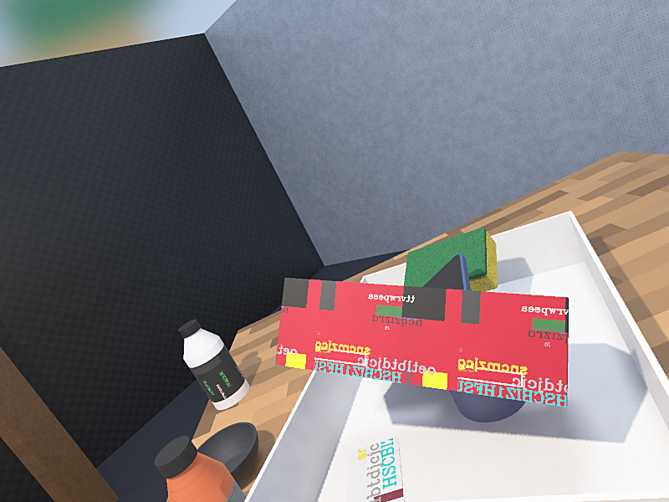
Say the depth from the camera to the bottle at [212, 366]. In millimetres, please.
628 mm

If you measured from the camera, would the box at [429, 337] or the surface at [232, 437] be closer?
the box at [429, 337]

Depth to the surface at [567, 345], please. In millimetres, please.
275 mm

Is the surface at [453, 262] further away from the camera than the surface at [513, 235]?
no

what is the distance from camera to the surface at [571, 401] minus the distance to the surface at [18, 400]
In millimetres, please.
-1655 mm

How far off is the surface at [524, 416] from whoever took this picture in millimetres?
376 mm

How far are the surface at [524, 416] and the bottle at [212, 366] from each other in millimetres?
430 mm

